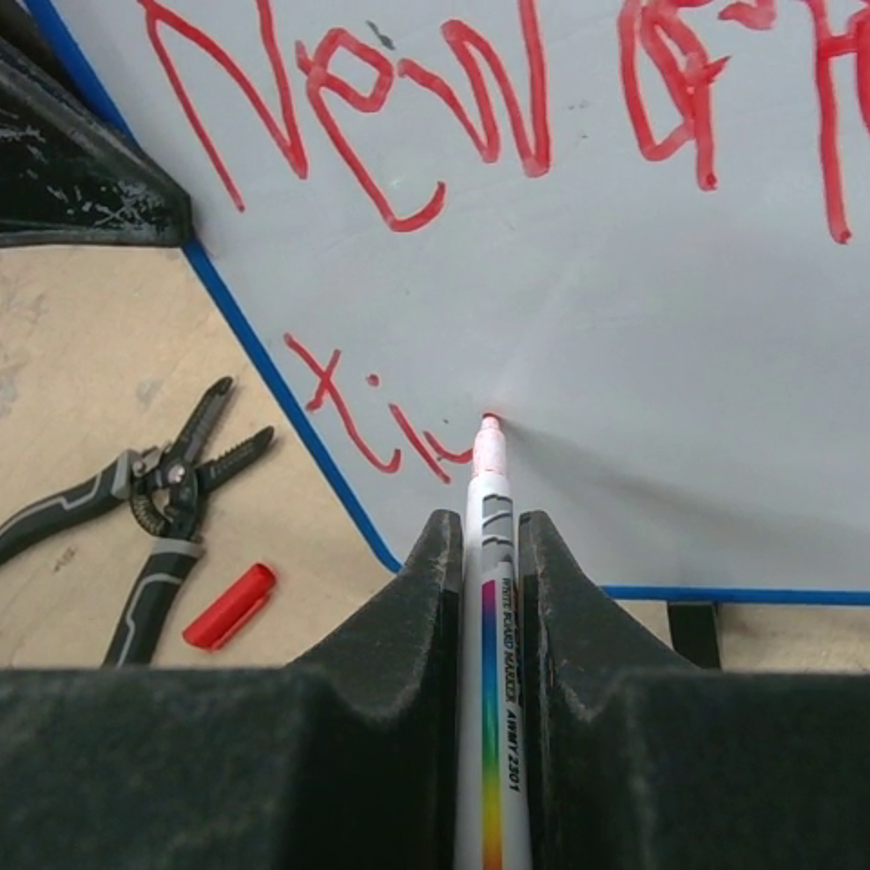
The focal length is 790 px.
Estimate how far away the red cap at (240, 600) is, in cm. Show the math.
Real span: about 4.2 cm
Opposite edges: (196, 645), (271, 570)
Apparent span = sqrt((271 - 196)^2 + (645 - 570)^2) = 106 px
Depth = focal length * real span / apparent span = 790 * 4.2 / 106 = 31.3 cm
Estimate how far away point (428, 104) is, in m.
0.15
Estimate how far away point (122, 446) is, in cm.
38.0
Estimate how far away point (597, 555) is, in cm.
23.3
